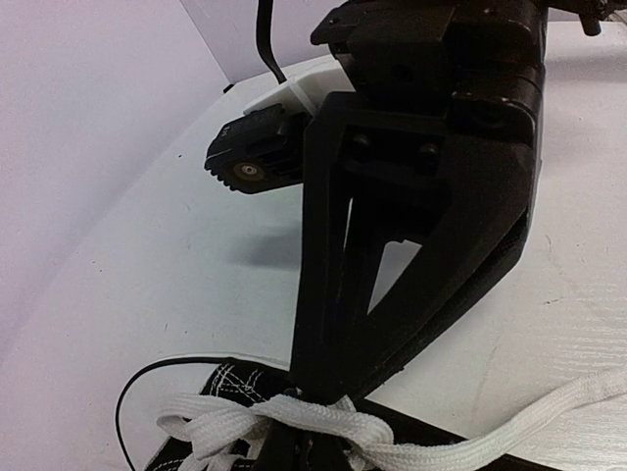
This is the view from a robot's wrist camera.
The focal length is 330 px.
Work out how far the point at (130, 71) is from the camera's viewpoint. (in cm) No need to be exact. 53 cm or so.
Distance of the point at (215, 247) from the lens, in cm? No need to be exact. Its depth is about 26 cm.
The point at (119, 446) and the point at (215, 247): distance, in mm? About 169 mm apart.
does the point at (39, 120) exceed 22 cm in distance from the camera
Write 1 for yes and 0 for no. 1
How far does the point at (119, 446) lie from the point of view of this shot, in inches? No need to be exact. The depth is 6 in.
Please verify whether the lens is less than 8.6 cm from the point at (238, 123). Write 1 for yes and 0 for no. 0
